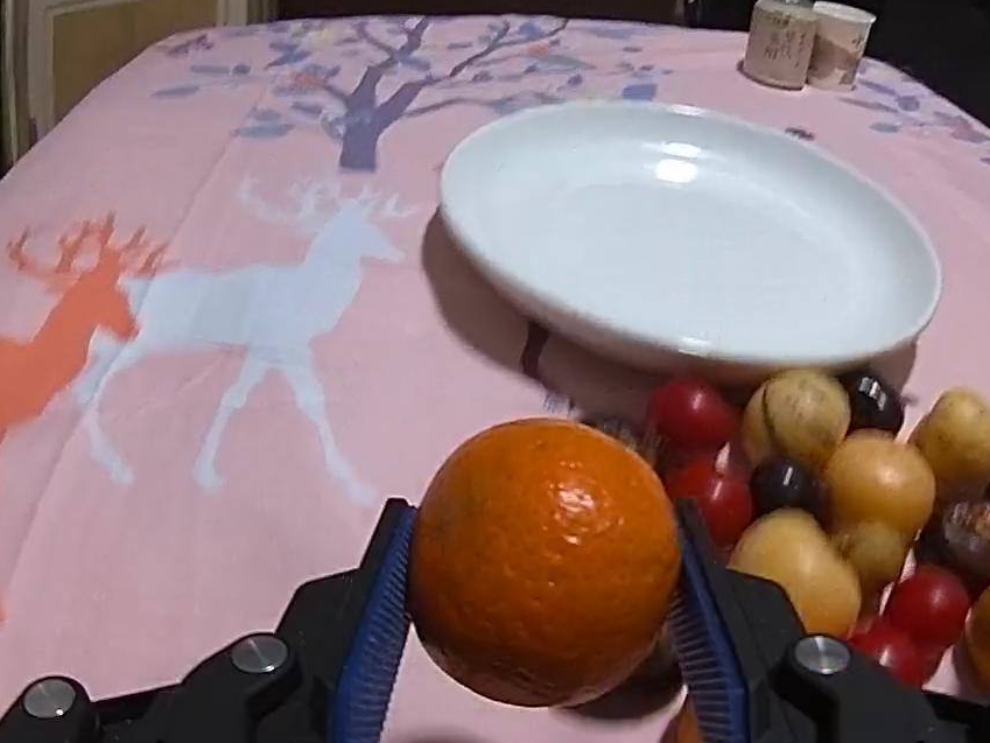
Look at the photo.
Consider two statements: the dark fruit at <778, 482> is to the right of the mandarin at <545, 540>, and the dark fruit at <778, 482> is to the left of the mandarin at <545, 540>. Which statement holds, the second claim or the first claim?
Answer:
the first claim
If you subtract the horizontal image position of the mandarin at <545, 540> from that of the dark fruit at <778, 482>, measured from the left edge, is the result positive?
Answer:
yes
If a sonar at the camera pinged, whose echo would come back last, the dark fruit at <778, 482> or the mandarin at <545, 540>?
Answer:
the dark fruit
